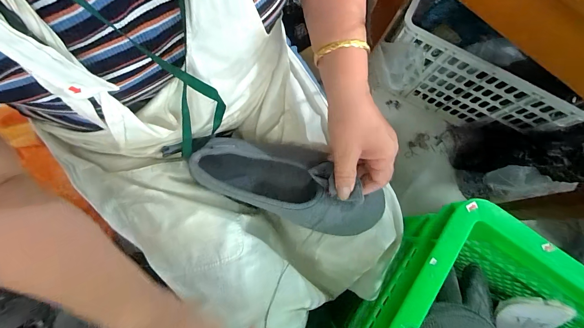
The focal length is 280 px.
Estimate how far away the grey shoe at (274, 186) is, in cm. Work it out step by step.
Edges: (202, 147), (381, 218)
Real span across the view ≈ 23.5 cm
Span in pixels = √((381 − 202)² + (218 − 147)²) = 193 px
Distance = focal length × real span / span in pixels = 280 × 23.5 / 193 = 34.1 cm
